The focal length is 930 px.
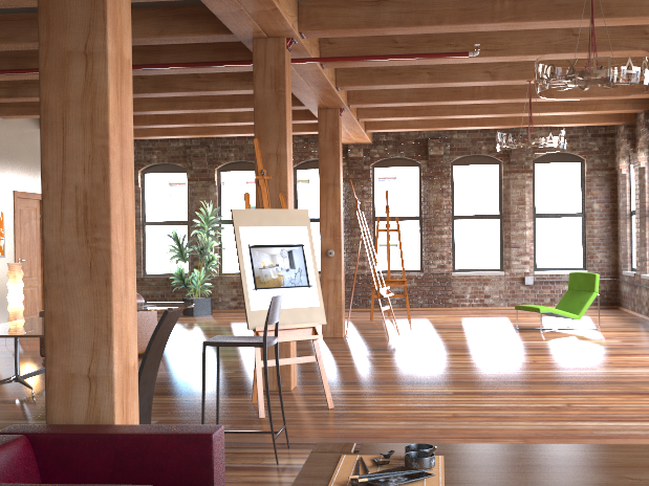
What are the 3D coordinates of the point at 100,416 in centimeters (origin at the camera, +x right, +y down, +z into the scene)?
(-89, 69, 371)

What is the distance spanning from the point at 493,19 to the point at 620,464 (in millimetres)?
5516

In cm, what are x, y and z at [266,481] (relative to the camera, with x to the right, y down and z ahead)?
(-31, 130, 505)

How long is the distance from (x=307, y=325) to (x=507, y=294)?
1033 cm

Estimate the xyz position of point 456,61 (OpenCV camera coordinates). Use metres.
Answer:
(1.35, -1.86, 9.51)

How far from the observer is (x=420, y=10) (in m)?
7.93

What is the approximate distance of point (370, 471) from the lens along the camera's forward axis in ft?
9.80

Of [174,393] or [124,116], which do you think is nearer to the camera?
[124,116]

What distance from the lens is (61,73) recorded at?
12.2ft

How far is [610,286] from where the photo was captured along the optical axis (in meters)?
16.7

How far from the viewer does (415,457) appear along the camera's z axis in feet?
10.1

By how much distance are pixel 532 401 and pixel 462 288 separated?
32.1ft

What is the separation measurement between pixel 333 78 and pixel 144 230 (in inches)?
320

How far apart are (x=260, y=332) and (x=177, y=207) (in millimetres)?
11177

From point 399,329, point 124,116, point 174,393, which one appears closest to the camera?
point 124,116

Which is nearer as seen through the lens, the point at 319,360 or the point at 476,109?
the point at 319,360

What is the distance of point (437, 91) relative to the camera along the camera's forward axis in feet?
40.3

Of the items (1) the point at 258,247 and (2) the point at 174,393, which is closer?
(1) the point at 258,247

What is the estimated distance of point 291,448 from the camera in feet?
19.1

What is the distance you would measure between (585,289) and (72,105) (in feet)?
34.2

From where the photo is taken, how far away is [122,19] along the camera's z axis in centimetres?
387

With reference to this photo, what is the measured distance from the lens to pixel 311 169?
17552mm

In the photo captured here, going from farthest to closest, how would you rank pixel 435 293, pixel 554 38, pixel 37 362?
pixel 435 293, pixel 37 362, pixel 554 38
